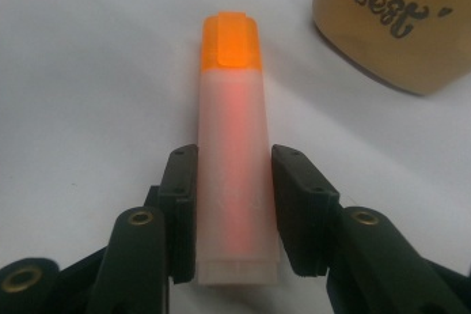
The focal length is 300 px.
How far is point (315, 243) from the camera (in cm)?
7.1
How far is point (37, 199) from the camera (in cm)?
11.0
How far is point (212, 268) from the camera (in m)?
0.073
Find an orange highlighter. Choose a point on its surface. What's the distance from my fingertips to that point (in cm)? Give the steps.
Where the fingertips would meet: pixel (225, 168), depth ~ 11.2 cm
Orange highlighter: pixel (236, 235), depth ~ 7.5 cm
Forward = object depth - fingertip depth = 7.5 - 11.2 = -3.7 cm
Right of the fingertips ~ 0.0 cm
Down from the fingertips ~ 1.5 cm
Straight-line distance = sqrt(forward**2 + right**2 + down**2) = sqrt((-3.7)**2 + 0.0**2 + 1.5**2) = 4.0 cm
